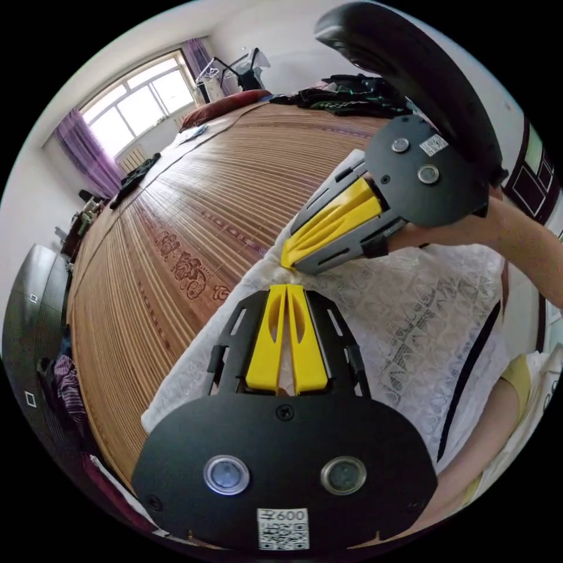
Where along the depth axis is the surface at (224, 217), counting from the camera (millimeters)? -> 342 millimeters
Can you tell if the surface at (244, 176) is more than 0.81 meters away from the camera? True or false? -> False
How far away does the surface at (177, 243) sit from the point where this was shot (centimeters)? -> 34.7 centimeters
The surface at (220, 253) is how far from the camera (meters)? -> 0.303 meters
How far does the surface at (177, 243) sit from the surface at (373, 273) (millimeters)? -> 418 millimeters
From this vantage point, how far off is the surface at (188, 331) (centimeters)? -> 25.7 centimeters
